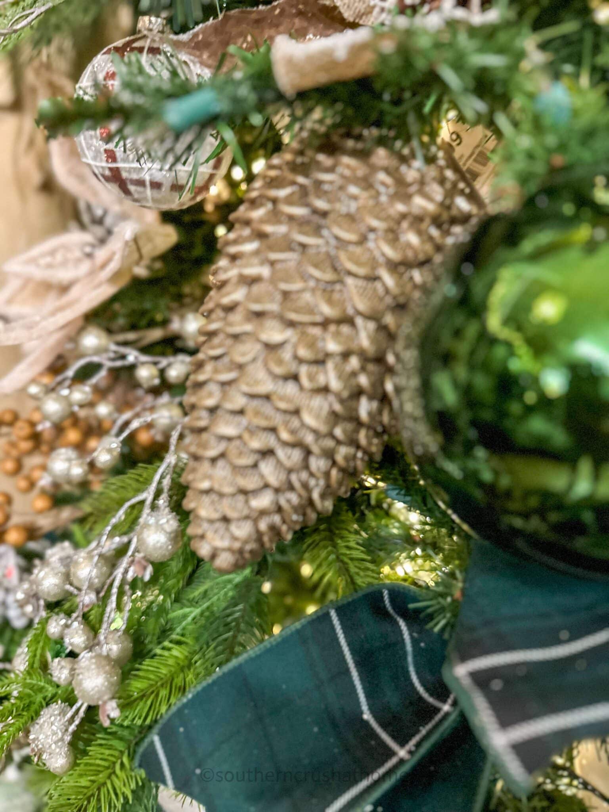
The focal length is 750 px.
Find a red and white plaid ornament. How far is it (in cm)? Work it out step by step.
Position in the image: (128, 153)
Opposite edges: (120, 41), (169, 208)
Apparent size = √((169 − 120)² + (208 − 41)²) = 174 px
Physical size ≈ 7.3 cm
Depth = focal length × physical size ÷ apparent size = 750 × 7.3 ÷ 174 = 31.5 cm
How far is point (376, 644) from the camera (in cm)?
29.5
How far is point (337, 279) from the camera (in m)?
0.232
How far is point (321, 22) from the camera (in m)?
0.290
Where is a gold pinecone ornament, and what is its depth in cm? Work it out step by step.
Position in the image: (310, 334)
Opposite edges: (216, 565), (385, 149)
Apparent size = √((385 − 216)² + (565 − 149)²) = 449 px
Physical size ≈ 14.2 cm
Depth = focal length × physical size ÷ apparent size = 750 × 14.2 ÷ 449 = 23.7 cm
